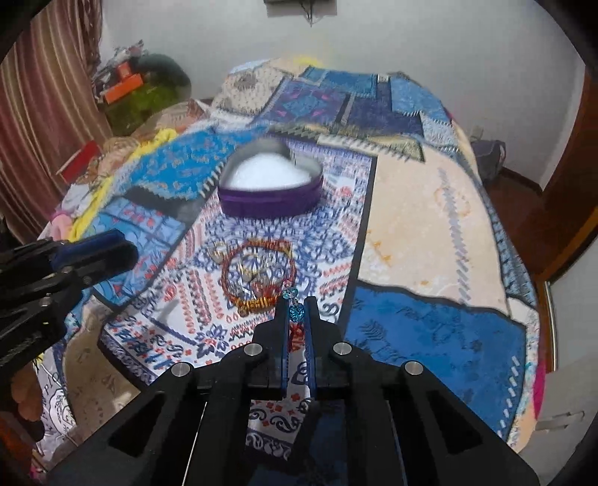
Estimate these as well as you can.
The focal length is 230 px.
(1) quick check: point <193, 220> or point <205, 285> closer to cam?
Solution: Point <205, 285>
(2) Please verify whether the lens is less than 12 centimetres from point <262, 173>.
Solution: Nope
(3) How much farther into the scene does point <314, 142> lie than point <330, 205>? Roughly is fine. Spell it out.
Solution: Seven centimetres
